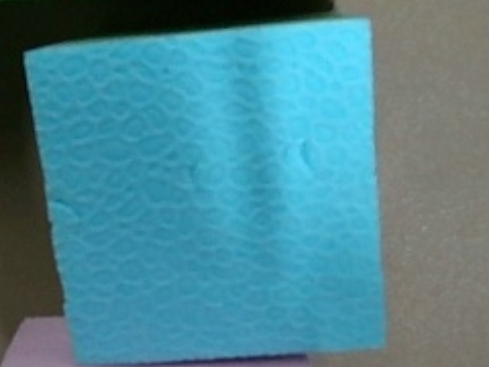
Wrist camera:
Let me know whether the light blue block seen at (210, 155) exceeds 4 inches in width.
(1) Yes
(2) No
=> (2)
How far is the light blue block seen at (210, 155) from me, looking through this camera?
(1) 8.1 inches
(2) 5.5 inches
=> (2)
